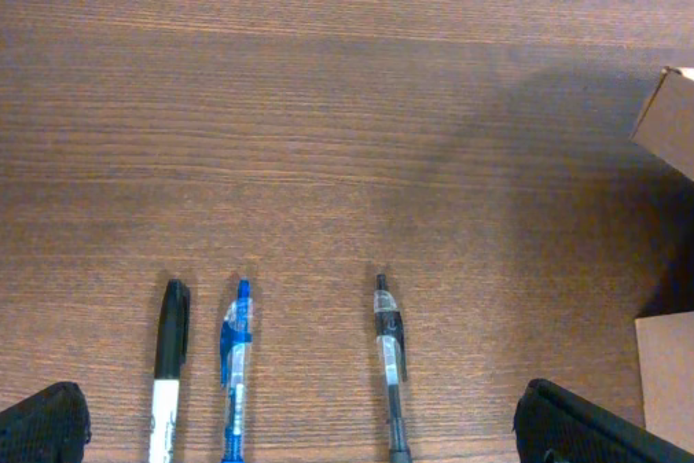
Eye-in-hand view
How far does the dark slim pen at (x=175, y=304) sit from the gripper fingertips? (Unit: centimetres) Use a full sentence.
The gap from the gripper tips to the dark slim pen at (x=175, y=304) is around 15.1 cm.
For alignment with the dark grey pen at (x=388, y=320), what lateral step should the arm take? (Unit: centimetres) Use a full sentence.
Laterally, the dark grey pen at (x=388, y=320) lies away from the gripper tips by 4.2 cm right.
Report fingertip-to-blue pen at (x=235, y=337) range. (Unit: centimetres) Reply in plain English.
Distance from the fingertips to the blue pen at (x=235, y=337): 13.6 cm.
